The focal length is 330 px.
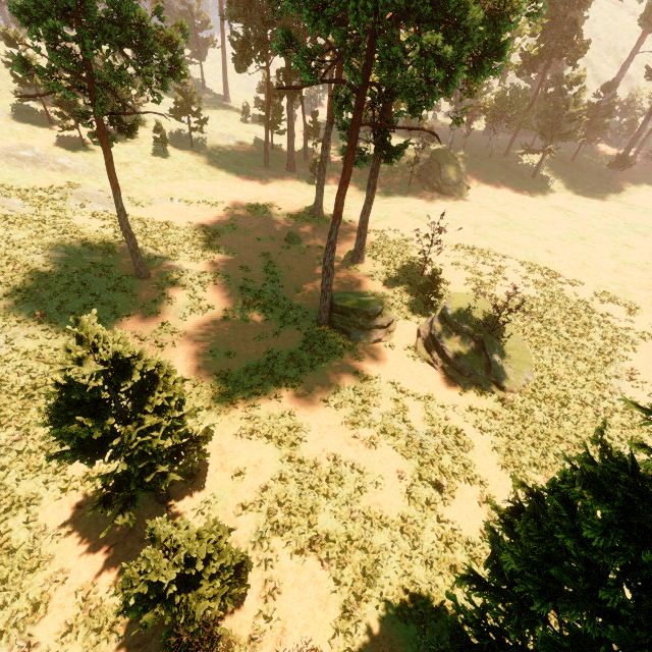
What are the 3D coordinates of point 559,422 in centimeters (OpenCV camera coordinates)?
(1390, 572, 1938)

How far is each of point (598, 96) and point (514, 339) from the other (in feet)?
181

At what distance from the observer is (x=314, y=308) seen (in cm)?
2558

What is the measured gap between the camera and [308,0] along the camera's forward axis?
36.1 feet

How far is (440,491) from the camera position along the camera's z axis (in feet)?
49.2

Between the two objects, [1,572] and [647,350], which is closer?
[1,572]

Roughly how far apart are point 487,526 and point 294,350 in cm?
1456

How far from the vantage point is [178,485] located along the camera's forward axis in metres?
14.0

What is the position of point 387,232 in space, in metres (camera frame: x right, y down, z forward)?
(6.91, -10.45, 36.53)

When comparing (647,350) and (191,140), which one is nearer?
(647,350)

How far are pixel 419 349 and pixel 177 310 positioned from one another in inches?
665

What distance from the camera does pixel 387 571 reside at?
12164 mm

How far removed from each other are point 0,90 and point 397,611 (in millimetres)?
66748

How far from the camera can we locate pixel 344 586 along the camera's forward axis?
11453 mm

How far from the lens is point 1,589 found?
10828mm

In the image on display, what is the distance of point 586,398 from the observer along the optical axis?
2070 cm

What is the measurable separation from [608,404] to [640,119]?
3569 inches

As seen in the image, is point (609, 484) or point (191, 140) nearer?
point (609, 484)

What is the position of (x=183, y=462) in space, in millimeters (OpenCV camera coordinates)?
(-6549, 6268, 15023)

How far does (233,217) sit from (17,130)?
84.3 ft

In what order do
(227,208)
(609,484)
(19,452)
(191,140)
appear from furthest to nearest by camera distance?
(191,140) → (227,208) → (19,452) → (609,484)

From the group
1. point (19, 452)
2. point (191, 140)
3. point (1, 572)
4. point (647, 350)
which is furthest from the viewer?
point (191, 140)

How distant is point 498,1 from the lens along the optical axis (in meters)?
11.6
